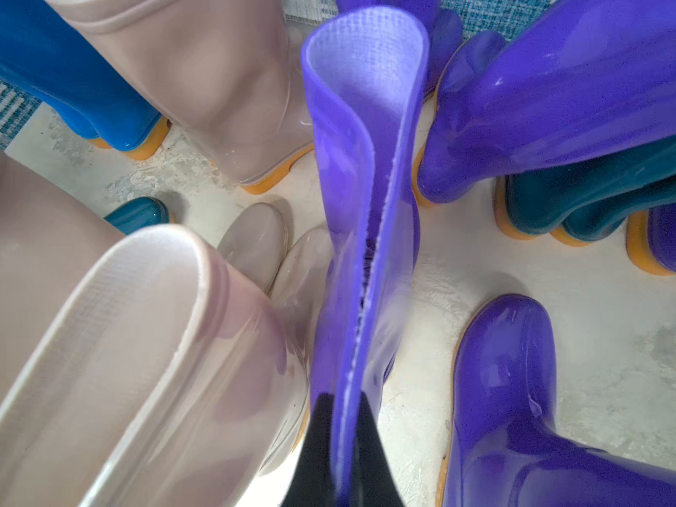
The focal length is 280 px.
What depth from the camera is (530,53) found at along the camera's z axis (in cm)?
20.4

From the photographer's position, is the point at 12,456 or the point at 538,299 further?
the point at 538,299

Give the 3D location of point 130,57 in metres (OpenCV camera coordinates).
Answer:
(-0.133, -0.117, 0.182)

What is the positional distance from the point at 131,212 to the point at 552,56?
0.46 meters

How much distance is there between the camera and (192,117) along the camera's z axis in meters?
0.25

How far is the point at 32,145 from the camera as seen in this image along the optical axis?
18.99 inches

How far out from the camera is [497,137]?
22.5cm

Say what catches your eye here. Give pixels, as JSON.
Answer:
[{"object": "flattened shaft", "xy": [360, 176]}]

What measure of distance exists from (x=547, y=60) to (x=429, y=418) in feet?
1.03

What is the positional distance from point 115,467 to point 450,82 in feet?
1.44

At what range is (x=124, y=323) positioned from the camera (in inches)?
4.22

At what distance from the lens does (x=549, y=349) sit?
0.938ft

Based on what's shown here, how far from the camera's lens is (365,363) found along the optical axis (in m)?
0.08

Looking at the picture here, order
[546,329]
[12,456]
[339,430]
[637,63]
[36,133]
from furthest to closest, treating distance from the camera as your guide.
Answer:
[36,133] > [546,329] > [637,63] > [12,456] > [339,430]

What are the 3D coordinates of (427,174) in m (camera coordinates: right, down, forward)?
(0.104, -0.086, 0.330)

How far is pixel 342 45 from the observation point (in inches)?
4.33

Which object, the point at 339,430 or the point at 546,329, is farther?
the point at 546,329

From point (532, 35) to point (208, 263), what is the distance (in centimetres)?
26.4
